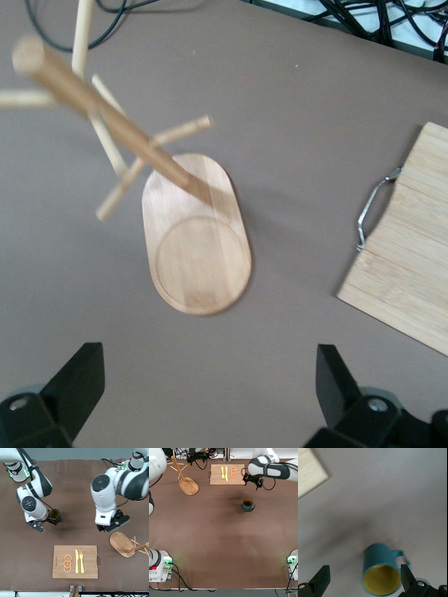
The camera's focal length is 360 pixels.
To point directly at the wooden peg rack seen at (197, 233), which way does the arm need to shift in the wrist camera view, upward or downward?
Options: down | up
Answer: up
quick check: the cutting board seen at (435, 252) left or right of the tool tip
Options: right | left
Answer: right
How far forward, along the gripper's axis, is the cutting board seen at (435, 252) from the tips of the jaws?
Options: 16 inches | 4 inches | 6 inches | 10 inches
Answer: 10 inches
